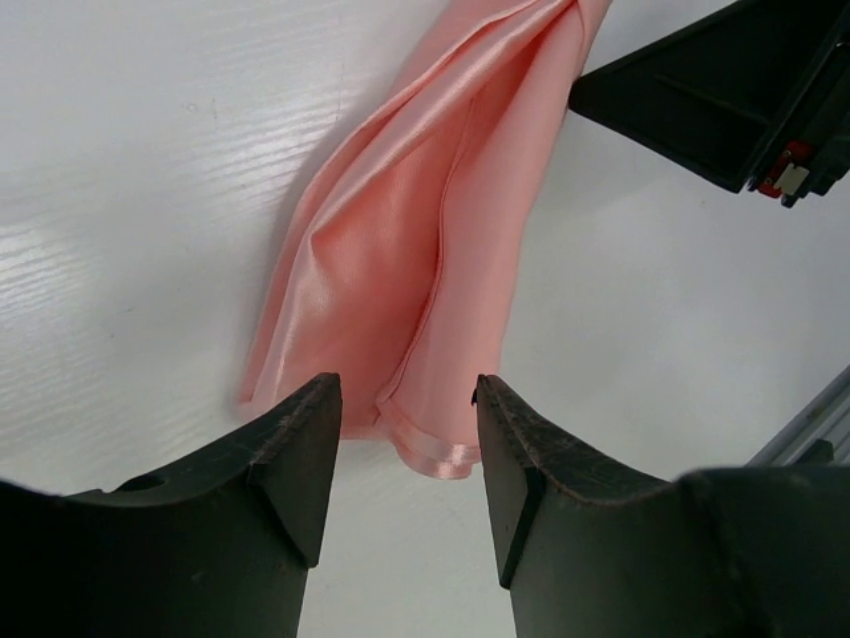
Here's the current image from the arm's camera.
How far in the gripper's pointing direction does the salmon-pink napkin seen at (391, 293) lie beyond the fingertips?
about 81 mm

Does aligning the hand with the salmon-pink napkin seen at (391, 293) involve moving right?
no

